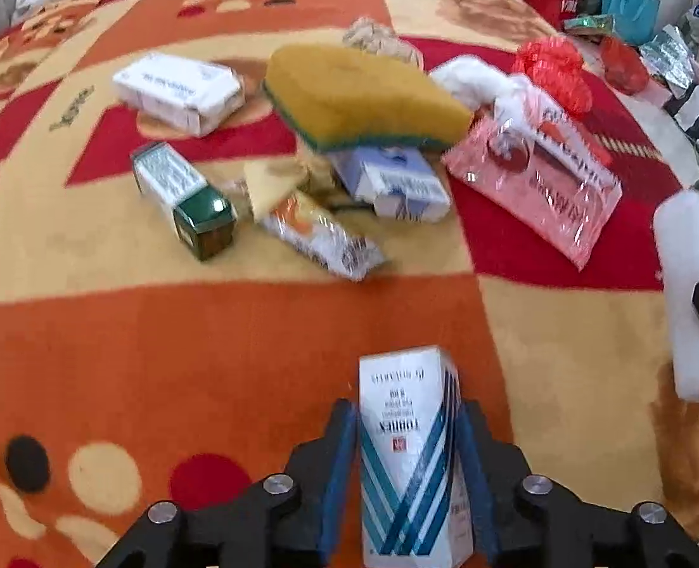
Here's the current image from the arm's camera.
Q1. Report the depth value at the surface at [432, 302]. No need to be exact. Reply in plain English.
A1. By my estimate, the surface at [432, 302] is 17 centimeters from the camera.

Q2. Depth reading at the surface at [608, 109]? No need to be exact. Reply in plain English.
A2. Along the camera's viewing axis, the surface at [608, 109] is 28 centimeters out.

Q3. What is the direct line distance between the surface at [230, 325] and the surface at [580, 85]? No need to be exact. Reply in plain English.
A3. A string stretched from the surface at [230, 325] to the surface at [580, 85] would measure 26 centimeters.

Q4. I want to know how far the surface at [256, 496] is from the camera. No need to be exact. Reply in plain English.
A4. In this image, the depth of the surface at [256, 496] is roughly 7 centimeters.

